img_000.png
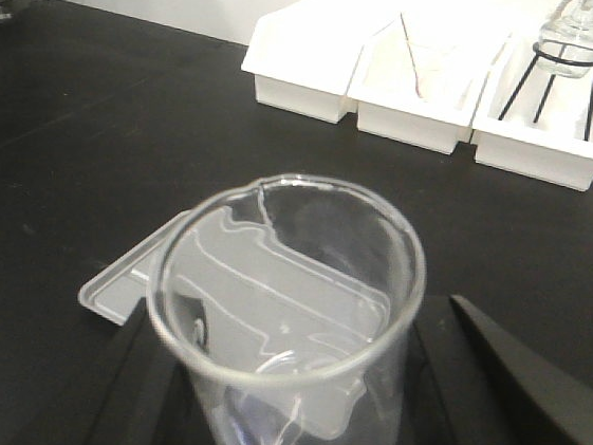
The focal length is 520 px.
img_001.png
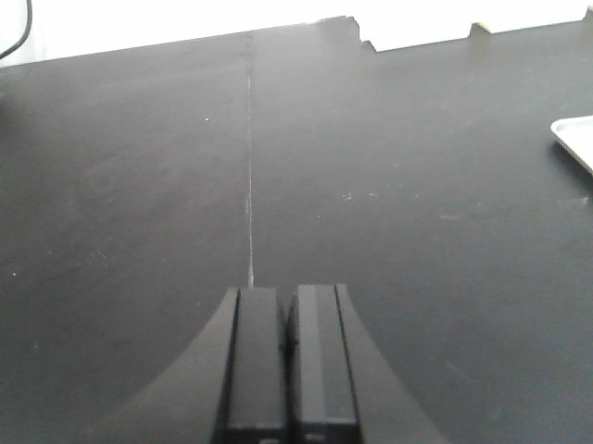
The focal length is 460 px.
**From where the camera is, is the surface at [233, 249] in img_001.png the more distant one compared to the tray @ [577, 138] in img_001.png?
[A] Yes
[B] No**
[B] No

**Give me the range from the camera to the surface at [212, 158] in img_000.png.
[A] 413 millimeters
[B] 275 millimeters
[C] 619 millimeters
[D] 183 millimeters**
[C] 619 millimeters

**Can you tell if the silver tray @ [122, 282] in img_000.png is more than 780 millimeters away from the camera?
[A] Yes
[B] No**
[B] No

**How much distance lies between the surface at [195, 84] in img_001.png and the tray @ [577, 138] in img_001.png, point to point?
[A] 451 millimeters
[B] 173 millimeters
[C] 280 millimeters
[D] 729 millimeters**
[A] 451 millimeters

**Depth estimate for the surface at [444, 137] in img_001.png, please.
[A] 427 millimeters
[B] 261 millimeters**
[A] 427 millimeters

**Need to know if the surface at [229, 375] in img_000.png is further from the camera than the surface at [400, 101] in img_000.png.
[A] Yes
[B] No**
[B] No

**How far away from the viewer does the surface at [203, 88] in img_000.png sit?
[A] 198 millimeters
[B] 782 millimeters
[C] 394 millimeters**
[B] 782 millimeters

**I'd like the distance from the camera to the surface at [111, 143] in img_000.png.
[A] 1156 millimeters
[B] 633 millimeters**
[B] 633 millimeters

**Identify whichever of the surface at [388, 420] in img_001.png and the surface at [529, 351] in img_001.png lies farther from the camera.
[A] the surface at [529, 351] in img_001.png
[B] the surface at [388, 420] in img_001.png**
[A] the surface at [529, 351] in img_001.png

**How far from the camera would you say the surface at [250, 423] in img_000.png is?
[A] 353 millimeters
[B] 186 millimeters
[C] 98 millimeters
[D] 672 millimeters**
[C] 98 millimeters

